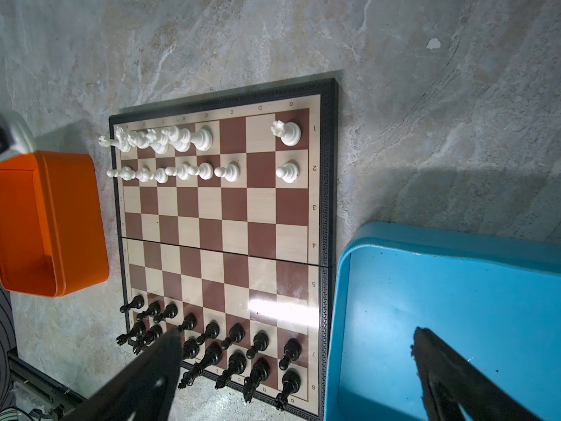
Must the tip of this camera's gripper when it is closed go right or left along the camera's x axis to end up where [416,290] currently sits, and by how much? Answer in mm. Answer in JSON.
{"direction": "right", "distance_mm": 103}

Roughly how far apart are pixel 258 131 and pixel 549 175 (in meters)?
0.21

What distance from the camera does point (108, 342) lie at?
40.2cm

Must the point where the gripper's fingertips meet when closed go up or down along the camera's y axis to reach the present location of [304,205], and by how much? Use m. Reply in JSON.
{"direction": "up", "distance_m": 0.053}

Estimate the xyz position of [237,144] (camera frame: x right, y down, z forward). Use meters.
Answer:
(-0.040, -0.060, 0.231)

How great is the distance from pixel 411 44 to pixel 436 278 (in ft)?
0.55

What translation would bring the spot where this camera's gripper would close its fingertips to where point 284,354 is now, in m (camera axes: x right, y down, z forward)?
(-0.001, 0.074, 0.125)

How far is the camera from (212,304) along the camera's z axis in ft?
0.87

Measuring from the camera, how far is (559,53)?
134 mm

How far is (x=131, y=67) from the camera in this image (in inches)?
12.18

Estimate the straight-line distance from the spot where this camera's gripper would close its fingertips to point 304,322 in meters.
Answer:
0.13

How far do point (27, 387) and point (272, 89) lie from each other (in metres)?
0.79

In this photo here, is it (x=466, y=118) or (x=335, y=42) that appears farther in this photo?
(x=335, y=42)

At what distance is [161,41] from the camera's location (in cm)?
28.1

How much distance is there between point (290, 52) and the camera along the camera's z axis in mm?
212

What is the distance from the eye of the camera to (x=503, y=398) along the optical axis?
2.30 inches

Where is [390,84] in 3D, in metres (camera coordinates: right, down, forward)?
(0.086, -0.092, 0.178)

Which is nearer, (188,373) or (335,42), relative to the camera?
(335,42)

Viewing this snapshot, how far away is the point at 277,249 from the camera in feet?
0.73

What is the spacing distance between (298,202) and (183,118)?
155 millimetres

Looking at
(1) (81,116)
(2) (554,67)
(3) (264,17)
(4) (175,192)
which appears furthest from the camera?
(1) (81,116)

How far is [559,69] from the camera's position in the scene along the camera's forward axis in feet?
0.44

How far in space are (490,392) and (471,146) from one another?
0.15 m

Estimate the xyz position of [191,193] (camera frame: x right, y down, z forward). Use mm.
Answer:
(-95, -17, 263)

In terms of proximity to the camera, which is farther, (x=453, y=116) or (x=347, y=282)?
(x=347, y=282)

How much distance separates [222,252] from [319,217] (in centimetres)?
11.3

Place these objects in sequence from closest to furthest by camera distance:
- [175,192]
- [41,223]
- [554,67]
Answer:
[554,67], [175,192], [41,223]
